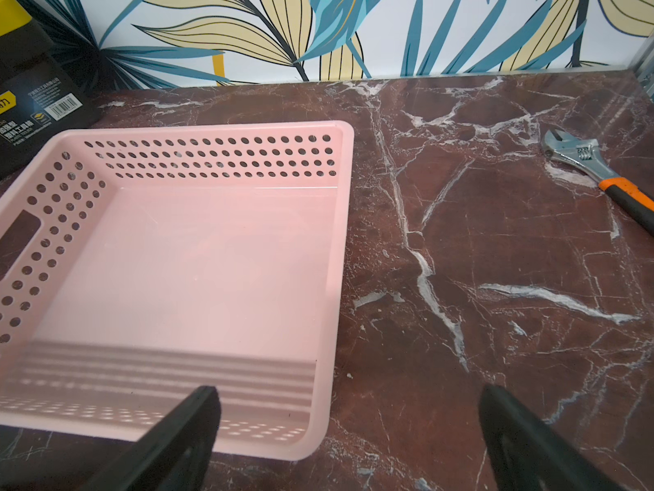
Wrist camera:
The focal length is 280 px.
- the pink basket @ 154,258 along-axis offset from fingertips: 209 mm
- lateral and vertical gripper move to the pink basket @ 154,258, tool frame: 222 mm to the left, 68 mm down
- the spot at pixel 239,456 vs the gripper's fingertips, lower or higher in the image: lower
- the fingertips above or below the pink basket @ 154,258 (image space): below
